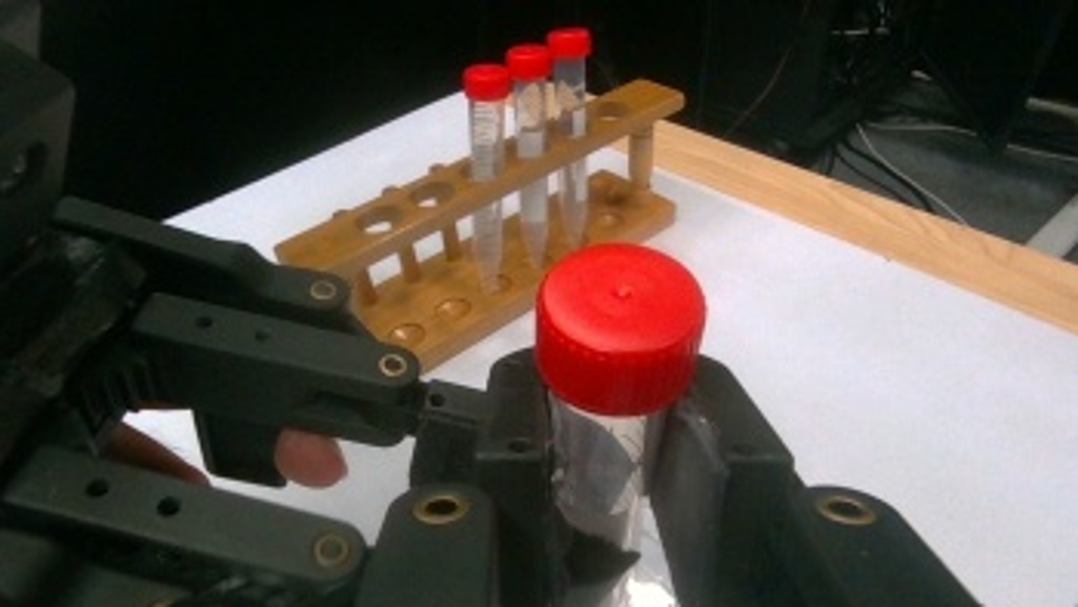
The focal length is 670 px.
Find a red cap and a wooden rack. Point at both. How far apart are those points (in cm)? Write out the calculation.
Red cap: pixel (623, 303), depth: about 6.7 cm
Wooden rack: pixel (426, 309), depth: about 36.8 cm
Difference in the image plane: about 7.5 cm
Depth difference = 36.8 - 6.7 = 30.1 cm
Total distance = sqrt(difference in the image plane^2 + depth difference^2) = sqrt(7.5^2 + 30.1^2) = 31.0 cm
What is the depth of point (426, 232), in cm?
30.7
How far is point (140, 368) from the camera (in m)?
0.12
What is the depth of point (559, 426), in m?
0.08
